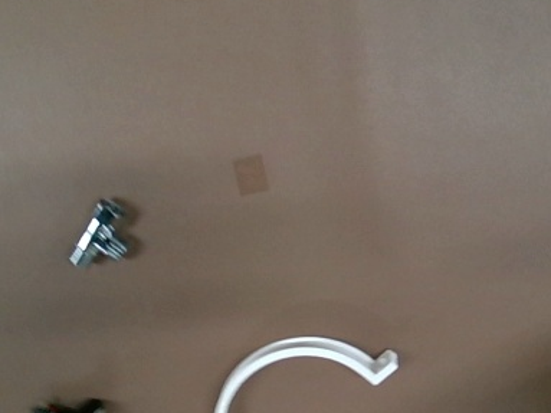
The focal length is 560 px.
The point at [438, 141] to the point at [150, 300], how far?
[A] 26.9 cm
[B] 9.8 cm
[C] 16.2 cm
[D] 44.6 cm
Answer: A
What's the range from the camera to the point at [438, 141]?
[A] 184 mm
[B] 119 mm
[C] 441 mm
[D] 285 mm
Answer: C
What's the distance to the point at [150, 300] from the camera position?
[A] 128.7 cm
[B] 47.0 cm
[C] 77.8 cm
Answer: B
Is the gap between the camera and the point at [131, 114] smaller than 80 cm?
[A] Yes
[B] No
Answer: A
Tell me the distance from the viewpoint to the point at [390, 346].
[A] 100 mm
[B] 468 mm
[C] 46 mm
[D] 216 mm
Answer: B
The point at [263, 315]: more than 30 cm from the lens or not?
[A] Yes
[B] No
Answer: A
